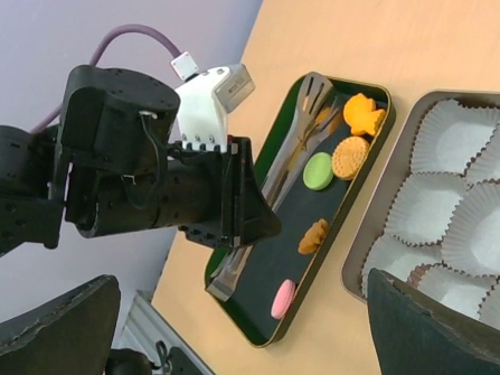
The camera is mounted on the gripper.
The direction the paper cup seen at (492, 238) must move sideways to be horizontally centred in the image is left.
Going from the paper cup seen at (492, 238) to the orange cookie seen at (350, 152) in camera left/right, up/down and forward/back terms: 7.8 centimeters to the left, 8.8 centimeters up and 14.0 centimeters forward.
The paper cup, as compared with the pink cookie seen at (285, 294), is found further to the right in the image.
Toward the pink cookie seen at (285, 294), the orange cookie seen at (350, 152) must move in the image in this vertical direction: down.
